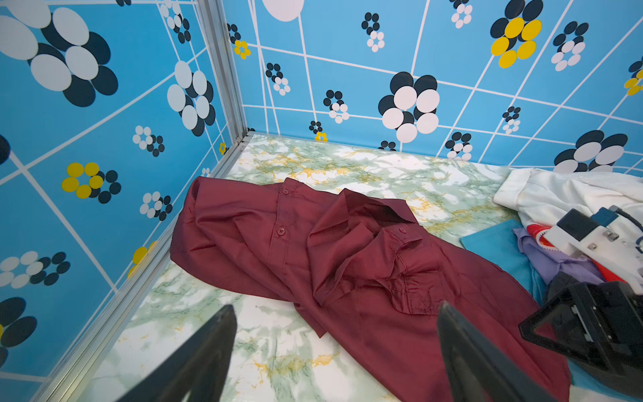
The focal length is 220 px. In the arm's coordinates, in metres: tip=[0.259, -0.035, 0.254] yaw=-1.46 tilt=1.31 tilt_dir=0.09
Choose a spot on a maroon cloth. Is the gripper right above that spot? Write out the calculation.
Maroon cloth: pixel (342, 254)
Going straight down, the gripper lands: below the picture
Offset right in the picture ≈ 0.034 m
Offset up in the picture ≈ 0.149 m
Picture right, in the arm's axes = (cos(yaw), sin(yaw)) = (cos(-1.46), sin(-1.46)) = (0.111, -0.994)
Picture up, in the arm's axes = (-sin(yaw), cos(yaw)) = (0.994, 0.111)
Move = offset right · picture right + offset up · picture up = 0.034 · (0.111, -0.994) + 0.149 · (0.994, 0.111) = (0.152, -0.017) m
Goal = tip + move = (0.259, -0.035) + (0.152, -0.017) = (0.411, -0.052) m
Length of the move = √(0.152² + (-0.017)²) = 0.153 m
Lined up (within 0.02 m)? 0.153 ≥ 0.02, so no
